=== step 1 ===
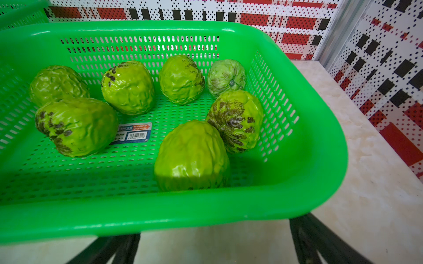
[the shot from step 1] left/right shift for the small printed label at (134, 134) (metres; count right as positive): -0.115
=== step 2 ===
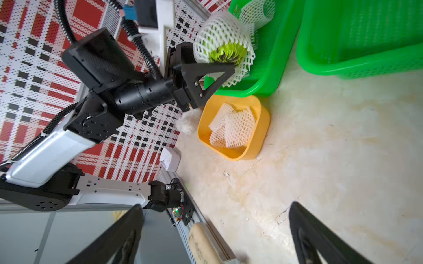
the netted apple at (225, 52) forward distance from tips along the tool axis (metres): 0.178
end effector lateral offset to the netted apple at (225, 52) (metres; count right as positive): 0.016
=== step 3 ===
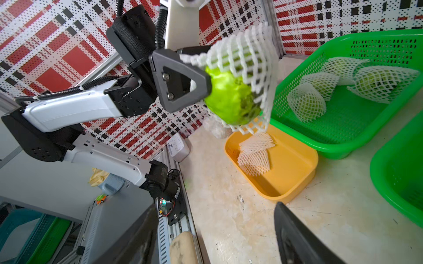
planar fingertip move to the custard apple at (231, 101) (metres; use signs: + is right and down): (0.014, -0.053)
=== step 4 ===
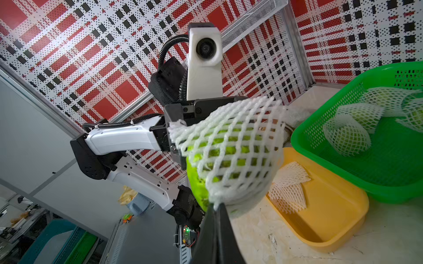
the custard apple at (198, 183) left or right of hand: left
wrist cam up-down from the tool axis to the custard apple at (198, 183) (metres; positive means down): -0.016
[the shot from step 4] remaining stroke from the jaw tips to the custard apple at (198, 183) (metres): 0.008
